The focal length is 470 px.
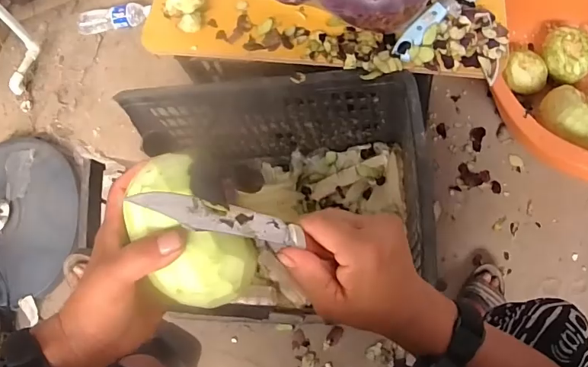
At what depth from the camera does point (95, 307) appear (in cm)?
26.0

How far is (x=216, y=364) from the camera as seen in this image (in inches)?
32.41

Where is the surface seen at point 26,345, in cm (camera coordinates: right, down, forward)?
(-16.4, 11.1, 25.3)

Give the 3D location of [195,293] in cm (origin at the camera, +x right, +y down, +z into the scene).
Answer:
(-5.7, 6.8, 27.6)

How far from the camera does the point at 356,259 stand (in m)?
0.296

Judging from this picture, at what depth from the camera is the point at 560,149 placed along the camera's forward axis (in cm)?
64.1

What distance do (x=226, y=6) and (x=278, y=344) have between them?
0.597m

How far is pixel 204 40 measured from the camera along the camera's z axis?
70.9 centimetres

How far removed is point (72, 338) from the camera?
0.863 ft

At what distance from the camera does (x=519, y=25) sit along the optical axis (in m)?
0.939

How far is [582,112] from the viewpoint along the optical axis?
717mm

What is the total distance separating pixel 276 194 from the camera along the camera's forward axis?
859 millimetres

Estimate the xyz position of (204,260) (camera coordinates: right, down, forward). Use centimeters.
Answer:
(-5.1, 4.5, 26.8)
